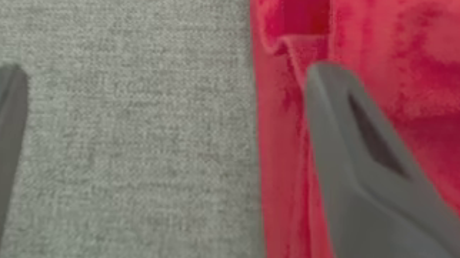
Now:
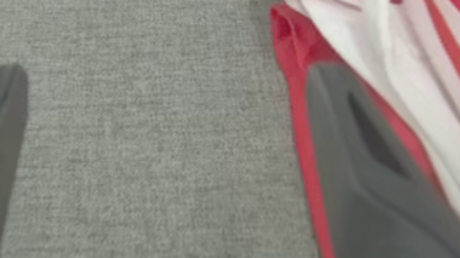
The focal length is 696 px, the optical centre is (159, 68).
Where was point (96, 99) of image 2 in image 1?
[225, 20]
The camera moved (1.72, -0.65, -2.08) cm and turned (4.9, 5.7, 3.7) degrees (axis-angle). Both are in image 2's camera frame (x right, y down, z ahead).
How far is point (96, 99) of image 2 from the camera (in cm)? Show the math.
Same point in image 1: (225, 20)
Lens distortion: small
Without the rotation = (225, 20) rotated by (-4.9, -5.7, -3.7) degrees = (154, 78)
Parallax in x = 154 − 96 = 58 px
Pixels from centre = 154 − 159 = -5 px
Depth = (focal length × move right − pixels from centre × move ahead) ÷ parallax = (696 × 1.72 − (-5) × (-2.08)) ÷ 58 = (1197.12 − 10.4) ÷ 58 = 1186.72 ÷ 58 = 20.5 cm
